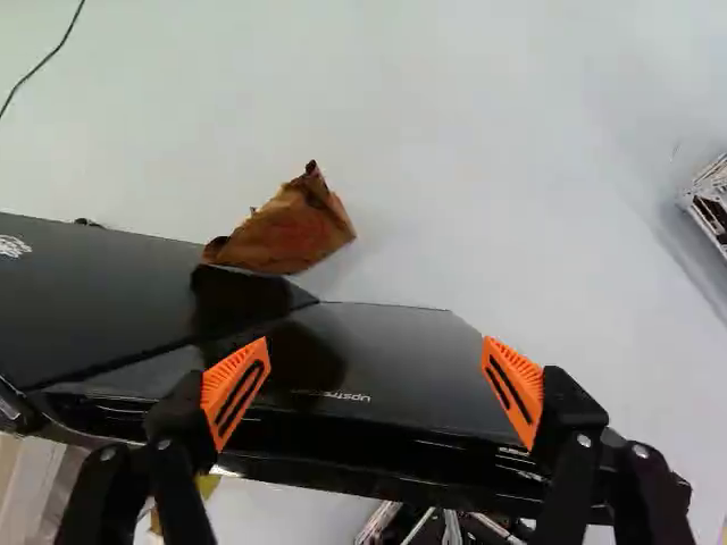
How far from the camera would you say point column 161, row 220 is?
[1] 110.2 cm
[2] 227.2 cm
1
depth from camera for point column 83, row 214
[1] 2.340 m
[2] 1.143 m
2
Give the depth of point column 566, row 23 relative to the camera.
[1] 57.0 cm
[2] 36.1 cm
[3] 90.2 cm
3
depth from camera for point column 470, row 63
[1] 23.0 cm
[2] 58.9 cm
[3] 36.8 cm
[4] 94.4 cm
4
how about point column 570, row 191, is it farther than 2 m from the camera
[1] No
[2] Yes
1
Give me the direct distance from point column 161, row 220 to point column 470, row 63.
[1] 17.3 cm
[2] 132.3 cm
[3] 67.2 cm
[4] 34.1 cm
2
